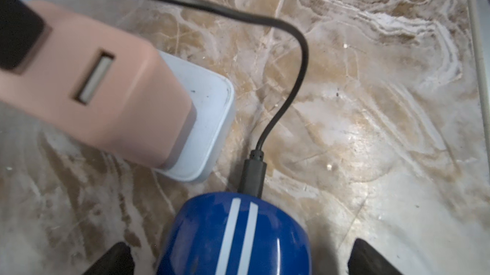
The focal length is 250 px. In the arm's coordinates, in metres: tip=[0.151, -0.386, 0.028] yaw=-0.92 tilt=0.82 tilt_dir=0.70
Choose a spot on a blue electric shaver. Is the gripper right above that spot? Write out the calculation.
Blue electric shaver: pixel (232, 264)
Where the gripper would land: (240, 252)
Gap right in the image ≈ -0.002 m
Gap up in the image ≈ -0.001 m
Image right, in the arm's axes = (cos(yaw), sin(yaw)) = (cos(-0.92), sin(-0.92)) = (0.606, -0.796)
Image up, in the arm's axes = (-sin(yaw), cos(yaw)) = (0.796, 0.606)
Move = gap right × image right + gap up × image up = -0.002 × (0.606, -0.796) + (-0.001) × (0.796, 0.606) = (-0.002, 0.001) m
Goal = tip + move = (0.151, -0.386) + (-0.002, 0.001) = (0.149, -0.385) m
Distance to move = √((-0.002)² + 0.001²) = 0.002 m
Lined up (within 0.02 m)? 0.002 < 0.02, so yes
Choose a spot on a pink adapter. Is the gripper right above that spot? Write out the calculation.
Pink adapter: pixel (90, 90)
Where the gripper would land: (240, 252)
Gap right in the image ≈ -0.030 m
Gap up in the image ≈ 0.038 m
Image right, in the arm's axes = (cos(yaw), sin(yaw)) = (cos(-0.92), sin(-0.92)) = (0.606, -0.796)
Image up, in the arm's axes = (-sin(yaw), cos(yaw)) = (0.796, 0.606)
Move = gap right × image right + gap up × image up = -0.030 × (0.606, -0.796) + 0.038 × (0.796, 0.606) = (0.012, 0.047) m
Goal = tip + move = (0.151, -0.386) + (0.012, 0.047) = (0.163, -0.339) m
Distance to move = √(0.012² + 0.047²) = 0.049 m
Lined up (within 0.02 m)? 0.049 ≥ 0.02, so no
